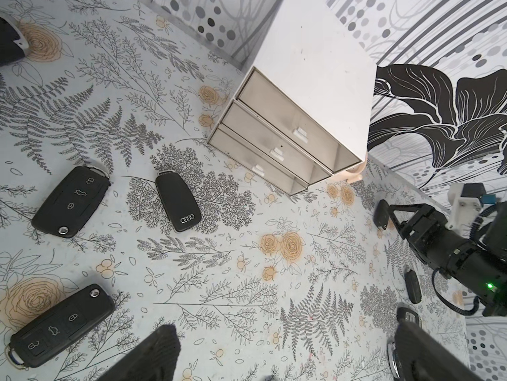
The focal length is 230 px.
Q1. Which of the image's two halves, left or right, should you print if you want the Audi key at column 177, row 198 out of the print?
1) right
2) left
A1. 1) right

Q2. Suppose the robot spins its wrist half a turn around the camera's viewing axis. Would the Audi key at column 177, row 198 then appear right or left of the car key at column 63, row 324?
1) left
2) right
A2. 1) left

